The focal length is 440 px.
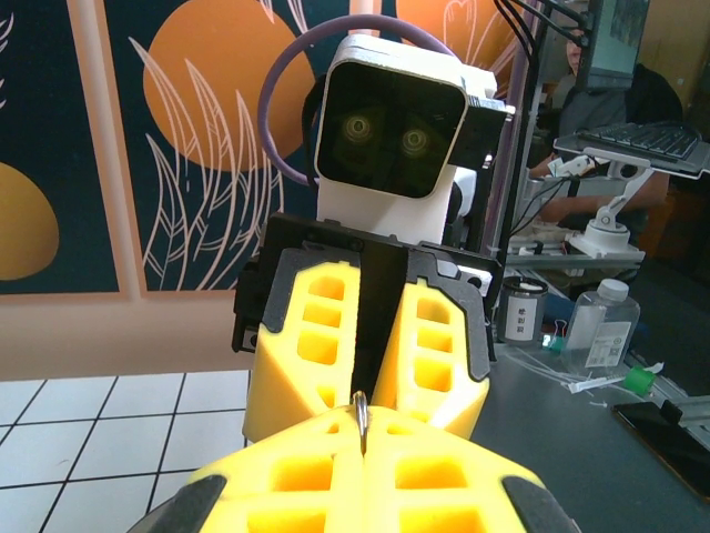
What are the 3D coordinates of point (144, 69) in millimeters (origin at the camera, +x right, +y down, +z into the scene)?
(-275, -263, 574)

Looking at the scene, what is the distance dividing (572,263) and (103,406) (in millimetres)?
1148

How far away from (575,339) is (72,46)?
0.864m

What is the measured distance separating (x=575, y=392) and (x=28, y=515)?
73.8 centimetres

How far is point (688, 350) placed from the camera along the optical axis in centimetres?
227.9

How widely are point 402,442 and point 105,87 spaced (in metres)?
0.661

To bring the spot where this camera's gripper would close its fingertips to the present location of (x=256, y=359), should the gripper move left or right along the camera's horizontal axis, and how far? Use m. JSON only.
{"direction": "left", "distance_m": 0.026}

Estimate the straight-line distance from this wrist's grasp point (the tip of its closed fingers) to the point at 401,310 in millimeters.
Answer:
47

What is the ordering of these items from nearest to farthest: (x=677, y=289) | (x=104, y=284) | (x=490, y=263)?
(x=490, y=263)
(x=104, y=284)
(x=677, y=289)

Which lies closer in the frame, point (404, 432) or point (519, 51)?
point (404, 432)

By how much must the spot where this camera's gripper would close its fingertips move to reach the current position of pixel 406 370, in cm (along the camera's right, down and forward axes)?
(1.3, -0.8, 2.0)

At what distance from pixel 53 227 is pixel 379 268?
2.162 feet

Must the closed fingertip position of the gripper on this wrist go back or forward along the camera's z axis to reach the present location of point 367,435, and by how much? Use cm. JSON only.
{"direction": "back", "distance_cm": 1.7}

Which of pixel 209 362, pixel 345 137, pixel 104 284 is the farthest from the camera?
pixel 209 362

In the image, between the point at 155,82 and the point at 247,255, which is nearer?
the point at 155,82

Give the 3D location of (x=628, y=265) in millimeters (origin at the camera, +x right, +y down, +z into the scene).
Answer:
(774, -8, 1222)

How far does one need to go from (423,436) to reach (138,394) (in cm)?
66.6

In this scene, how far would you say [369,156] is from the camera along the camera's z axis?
0.151m

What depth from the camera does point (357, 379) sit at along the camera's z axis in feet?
0.571

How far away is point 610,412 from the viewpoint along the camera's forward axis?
2.154 feet

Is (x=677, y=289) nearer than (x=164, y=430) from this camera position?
No

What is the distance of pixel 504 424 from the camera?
0.622 metres

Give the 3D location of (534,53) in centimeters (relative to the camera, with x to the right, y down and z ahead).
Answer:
(24.3, -28.7, 58.2)

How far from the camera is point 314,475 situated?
7.3 cm

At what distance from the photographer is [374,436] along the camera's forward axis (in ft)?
0.250

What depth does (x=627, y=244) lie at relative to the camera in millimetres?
1244

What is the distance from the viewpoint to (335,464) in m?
0.068
